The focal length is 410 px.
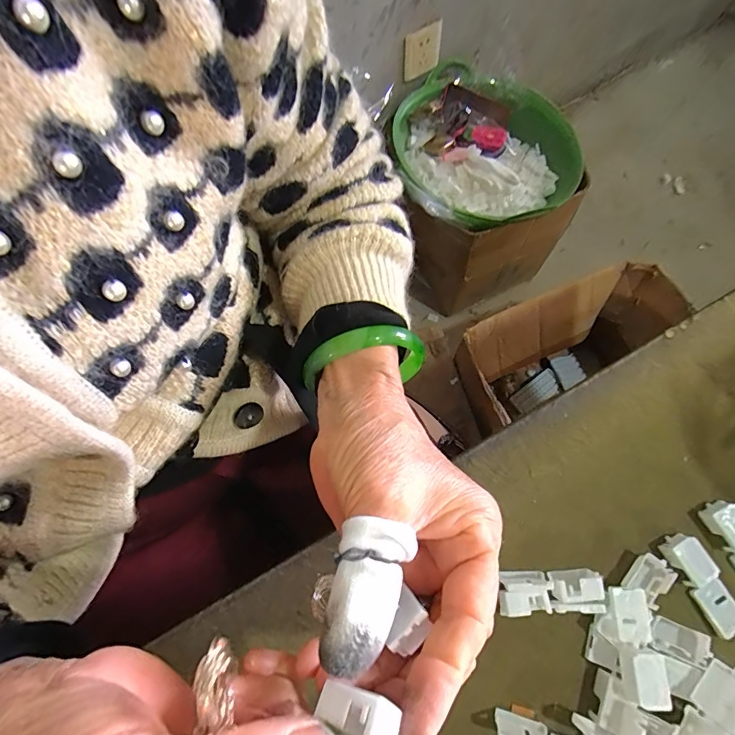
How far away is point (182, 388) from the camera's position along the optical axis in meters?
0.234

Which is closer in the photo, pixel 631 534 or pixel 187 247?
pixel 187 247

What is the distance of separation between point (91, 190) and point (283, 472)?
9.70 inches

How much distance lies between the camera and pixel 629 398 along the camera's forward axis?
28.7 centimetres

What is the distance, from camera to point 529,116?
35.01 inches

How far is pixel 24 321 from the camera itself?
151mm

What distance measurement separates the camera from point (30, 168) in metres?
0.132

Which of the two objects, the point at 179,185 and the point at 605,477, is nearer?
the point at 179,185

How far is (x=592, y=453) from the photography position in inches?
10.83

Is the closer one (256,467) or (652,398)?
(652,398)

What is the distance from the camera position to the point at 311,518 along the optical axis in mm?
333

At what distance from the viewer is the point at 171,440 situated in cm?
23.1

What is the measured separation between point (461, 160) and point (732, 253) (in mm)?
828

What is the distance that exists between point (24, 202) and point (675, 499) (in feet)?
1.186

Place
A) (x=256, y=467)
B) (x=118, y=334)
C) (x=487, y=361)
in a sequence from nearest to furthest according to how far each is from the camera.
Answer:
1. (x=118, y=334)
2. (x=256, y=467)
3. (x=487, y=361)

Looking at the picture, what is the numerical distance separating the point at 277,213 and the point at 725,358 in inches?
12.88

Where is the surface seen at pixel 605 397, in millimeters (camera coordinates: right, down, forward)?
(165, 21, 288)

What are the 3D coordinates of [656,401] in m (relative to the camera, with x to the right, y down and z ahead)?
(0.200, 0.023, 0.286)

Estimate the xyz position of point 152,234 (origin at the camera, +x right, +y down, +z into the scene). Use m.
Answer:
(-0.086, -0.053, 0.166)

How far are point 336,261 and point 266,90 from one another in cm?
10.0

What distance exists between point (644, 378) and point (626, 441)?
4.9 centimetres

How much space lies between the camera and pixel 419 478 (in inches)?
6.77

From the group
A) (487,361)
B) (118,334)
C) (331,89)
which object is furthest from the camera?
(487,361)
